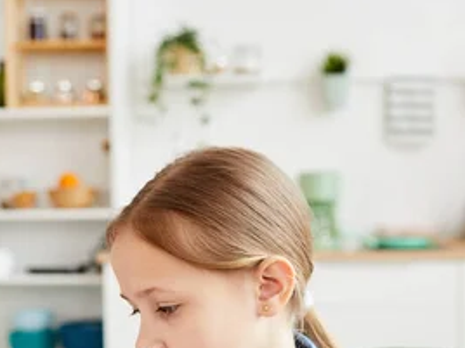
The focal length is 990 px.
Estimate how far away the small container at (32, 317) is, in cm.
384.8
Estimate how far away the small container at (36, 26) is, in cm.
383.4
